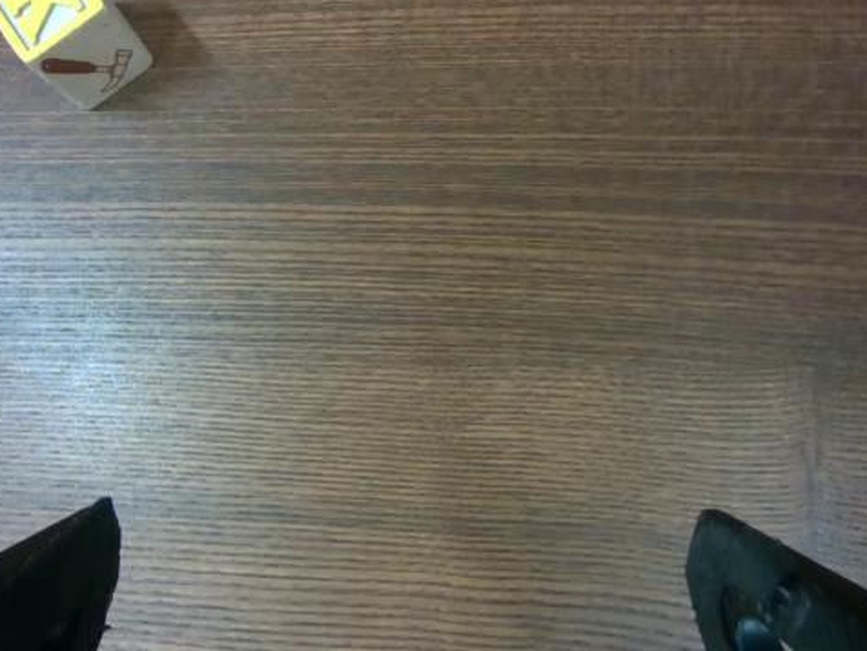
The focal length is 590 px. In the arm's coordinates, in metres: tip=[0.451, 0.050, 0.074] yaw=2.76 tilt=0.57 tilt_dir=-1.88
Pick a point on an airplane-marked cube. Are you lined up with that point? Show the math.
Airplane-marked cube: pixel (68, 31)
Where the gripper would land: (416, 475)
Gap right in the picture ~ -0.102 m
Gap up in the picture ~ 0.128 m
Picture right, in the arm's axes = (cos(yaw), sin(yaw)) = (cos(2.76), sin(2.76)) = (-0.928, 0.372)
Picture up, in the arm's axes = (-sin(yaw), cos(yaw)) = (-0.372, -0.928)
Move = gap right * picture right + gap up * picture up = -0.102 * (-0.928, 0.372) + 0.128 * (-0.372, -0.928) = (0.047, -0.157) m
New position = tip + move = (0.451, 0.050) + (0.047, -0.157) = (0.498, -0.107) m
Distance to move = sqrt(0.047**2 + (-0.157)**2) = 0.164 m
Lined up (within 0.02 m)? 0.164 >= 0.02, so no
